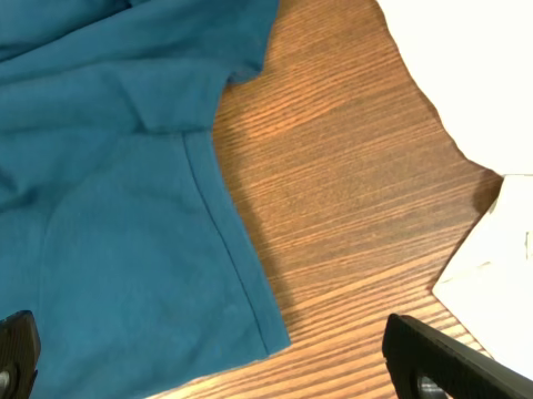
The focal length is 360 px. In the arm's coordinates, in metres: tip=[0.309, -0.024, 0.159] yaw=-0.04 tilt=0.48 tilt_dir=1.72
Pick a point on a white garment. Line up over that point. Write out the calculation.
White garment: pixel (490, 49)
Spot straight below the gripper: (241, 256)
Offset right in the picture ≈ 0.168 m
Offset up in the picture ≈ 0.144 m
Picture right, in the arm's axes = (cos(yaw), sin(yaw)) = (cos(-0.04), sin(-0.04)) = (0.999, -0.040)
Picture up, in the arm's axes = (-sin(yaw), cos(yaw)) = (0.040, 0.999)
Move = offset right × picture right + offset up × picture up = 0.168 × (0.999, -0.040) + 0.144 × (0.040, 0.999) = (0.174, 0.137) m
New position = tip + move = (0.309, -0.024) + (0.174, 0.137) = (0.483, 0.113) m
Distance to move = √(0.174² + 0.137²) = 0.221 m
Lined up to begin with (within 0.02 m)? 0.221 ≥ 0.02, so no
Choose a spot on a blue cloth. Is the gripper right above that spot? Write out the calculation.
Blue cloth: pixel (50, 208)
Spot straight below the gripper: (241, 256)
Offset right in the picture ≈ -0.151 m
Offset up in the picture ≈ 0.033 m
Picture right, in the arm's axes = (cos(yaw), sin(yaw)) = (cos(-0.04), sin(-0.04)) = (0.999, -0.040)
Picture up, in the arm's axes = (-sin(yaw), cos(yaw)) = (0.040, 0.999)
Move = offset right × picture right + offset up × picture up = -0.151 × (0.999, -0.040) + 0.033 × (0.040, 0.999) = (-0.150, 0.039) m
New position = tip + move = (0.309, -0.024) + (-0.150, 0.039) = (0.159, 0.015) m
Distance to move = √((-0.150)² + 0.039²) = 0.155 m
Lined up (within 0.02 m)? 0.155 ≥ 0.02, so no
